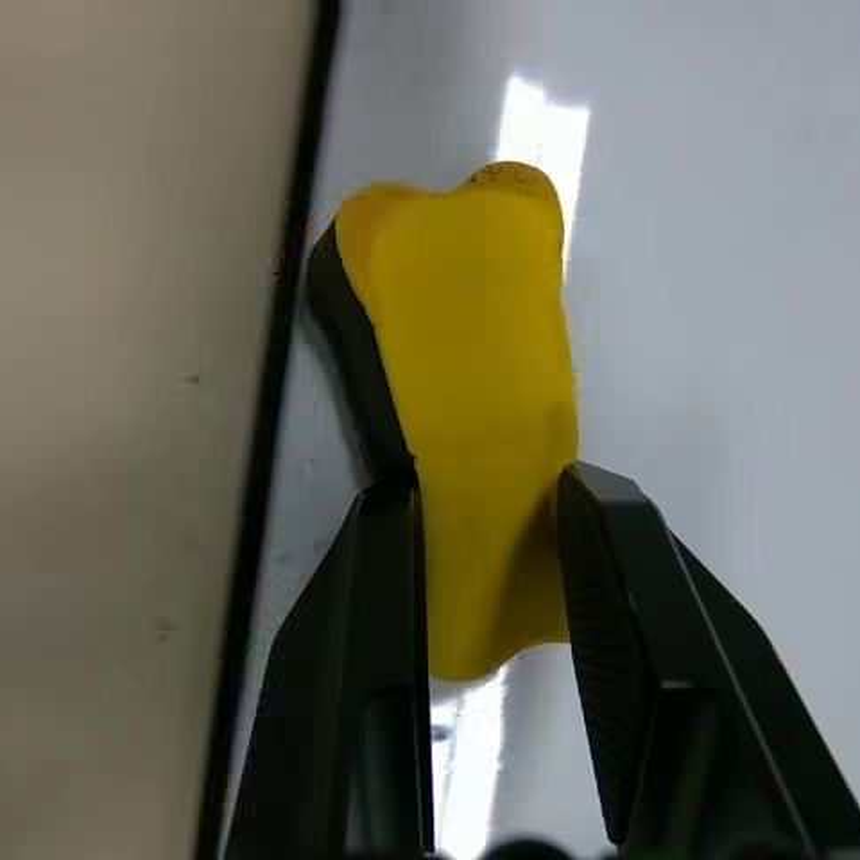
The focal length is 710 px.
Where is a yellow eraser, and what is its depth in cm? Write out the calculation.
Position in the image: (470, 386)
Endpoints: (442, 191), (540, 643)
Span in pixels = √((540 - 442)² + (643 - 191)²) = 463 px
Actual span ≈ 6.4 cm
Distance = focal length × actual span / span in pixels = 710 × 6.4 / 463 = 9.8 cm
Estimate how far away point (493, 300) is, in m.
0.093
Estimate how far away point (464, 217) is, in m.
0.093
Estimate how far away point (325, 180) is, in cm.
10.9
